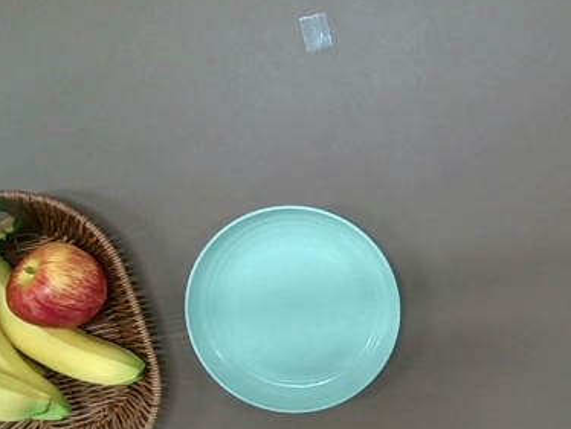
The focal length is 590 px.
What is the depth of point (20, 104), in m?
0.532
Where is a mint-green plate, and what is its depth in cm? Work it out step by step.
Position in the image: (292, 296)
Edges: (185, 309), (399, 309)
Size in pixels = 399 - 185 = 214 px
Real size: about 19.7 cm
Distance = focal length * real size / size in pixels = 590 * 19.7 / 214 = 54.3 cm
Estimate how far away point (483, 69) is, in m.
0.527
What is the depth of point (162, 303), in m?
0.566
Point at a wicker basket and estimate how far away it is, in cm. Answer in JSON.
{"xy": [109, 425], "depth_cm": 57.5}
